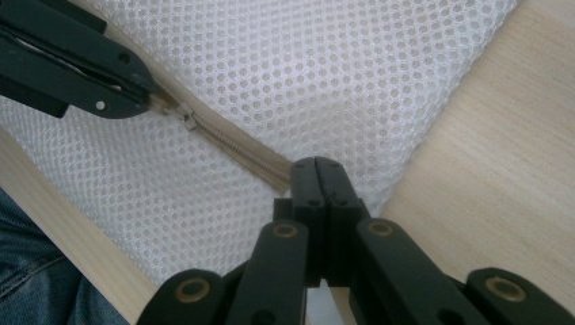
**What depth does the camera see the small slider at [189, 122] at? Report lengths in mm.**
118mm

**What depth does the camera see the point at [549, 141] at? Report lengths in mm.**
100mm

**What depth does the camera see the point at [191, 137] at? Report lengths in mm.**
119mm

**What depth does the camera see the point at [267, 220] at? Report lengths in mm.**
110mm

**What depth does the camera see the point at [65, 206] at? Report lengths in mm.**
143mm

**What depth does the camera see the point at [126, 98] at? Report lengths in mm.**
88mm

